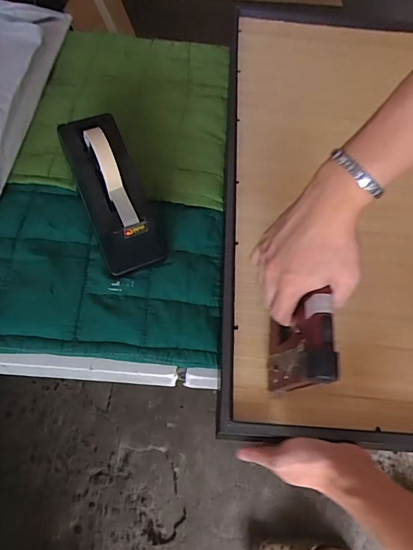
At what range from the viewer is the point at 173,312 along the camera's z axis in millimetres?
534

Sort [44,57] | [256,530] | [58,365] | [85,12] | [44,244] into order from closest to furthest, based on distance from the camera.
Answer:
[58,365]
[44,244]
[44,57]
[256,530]
[85,12]

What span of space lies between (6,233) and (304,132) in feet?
1.648

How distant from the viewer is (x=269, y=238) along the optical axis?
0.422 meters

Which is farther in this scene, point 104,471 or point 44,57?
point 104,471

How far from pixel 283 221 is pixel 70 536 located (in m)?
0.985

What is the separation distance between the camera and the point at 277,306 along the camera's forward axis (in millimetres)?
420

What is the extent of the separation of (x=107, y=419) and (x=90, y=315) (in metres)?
0.719

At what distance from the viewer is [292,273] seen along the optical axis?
392mm

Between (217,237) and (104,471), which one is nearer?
(217,237)

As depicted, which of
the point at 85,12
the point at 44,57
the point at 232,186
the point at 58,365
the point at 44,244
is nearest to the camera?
the point at 58,365

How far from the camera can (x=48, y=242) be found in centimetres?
58.0

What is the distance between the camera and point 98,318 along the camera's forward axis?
1.715 ft

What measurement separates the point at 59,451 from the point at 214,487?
410 mm

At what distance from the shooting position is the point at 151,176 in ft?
2.087

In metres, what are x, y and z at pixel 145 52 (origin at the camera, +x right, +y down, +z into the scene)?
(-0.120, -0.437, 0.844)

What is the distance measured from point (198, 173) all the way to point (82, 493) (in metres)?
0.864

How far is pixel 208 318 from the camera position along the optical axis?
535 millimetres

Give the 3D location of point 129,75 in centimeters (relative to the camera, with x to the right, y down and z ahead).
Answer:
(-14.2, -36.7, 79.2)

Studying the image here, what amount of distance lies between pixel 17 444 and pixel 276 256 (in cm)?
100.6

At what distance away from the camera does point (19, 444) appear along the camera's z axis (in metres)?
1.111

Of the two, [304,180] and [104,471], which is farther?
[104,471]

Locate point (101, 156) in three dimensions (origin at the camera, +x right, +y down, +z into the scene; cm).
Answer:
(-12.6, -14.2, 51.5)
